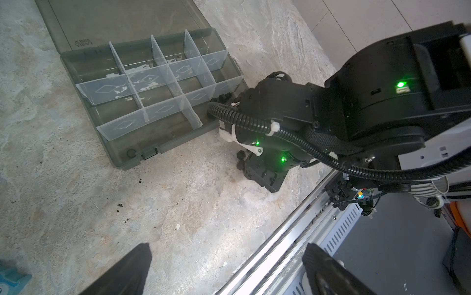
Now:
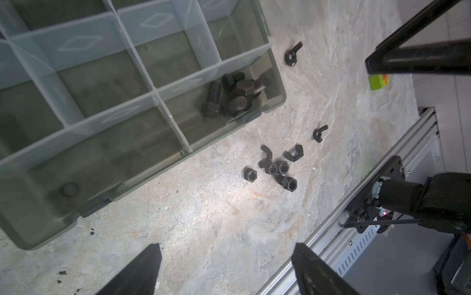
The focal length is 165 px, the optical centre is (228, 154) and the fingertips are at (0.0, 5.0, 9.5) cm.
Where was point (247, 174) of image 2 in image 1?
[239, 155]
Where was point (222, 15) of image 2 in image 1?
[216, 68]
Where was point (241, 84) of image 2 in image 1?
[229, 101]
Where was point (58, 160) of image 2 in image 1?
[127, 137]
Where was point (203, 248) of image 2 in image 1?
[210, 204]
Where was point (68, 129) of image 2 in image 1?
[142, 109]
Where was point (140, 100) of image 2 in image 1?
[176, 99]
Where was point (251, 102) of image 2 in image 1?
[235, 109]
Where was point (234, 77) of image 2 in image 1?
[226, 95]
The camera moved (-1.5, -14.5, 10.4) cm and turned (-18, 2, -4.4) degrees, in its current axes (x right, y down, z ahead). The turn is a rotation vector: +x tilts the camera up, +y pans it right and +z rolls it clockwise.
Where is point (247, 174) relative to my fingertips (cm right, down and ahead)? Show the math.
Same point in image 1: (239, 155)
Lens distortion: small
Corrected for the turn = (239, 155) rotated by (18, -2, 4.4) degrees = (236, 102)
Disparity in y = 102 − 174 = -72 px
Pixels from centre = 102 − 154 = -52 px
Depth = (focal length × move down − pixels from centre × move ahead) / disparity = (165 × (-14.5) − (-52) × 10.4) / (-72) = (-2392.5 − (-540.8)) / (-72) = -1851.7 / (-72) = 25.7 cm
Right of the camera ≈ 2.9 cm
Down from the camera ≈ 2.9 cm
From the fingertips = (right, down, depth) − fingertips = (2.9, 2.9, 25.7) − (0.0, 5.0, 9.5) = (2.9, -2.1, 16.2) cm
Would the fingertips close on that exact spot? no
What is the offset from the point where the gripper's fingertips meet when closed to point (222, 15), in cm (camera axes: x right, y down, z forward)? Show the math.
Same point in image 1: (216, 68)
Lens distortion: small, but non-square pixels can throw off triangulation
Estimated depth ≈ 22.7 cm
Right of the camera ≈ -0.8 cm
Down from the camera ≈ -18.0 cm
From the fingertips = (right, down, depth) − fingertips = (-0.8, -18.0, 22.7) − (0.0, 5.0, 9.5) = (-0.8, -23.0, 13.2) cm
Would the fingertips close on that exact spot? no
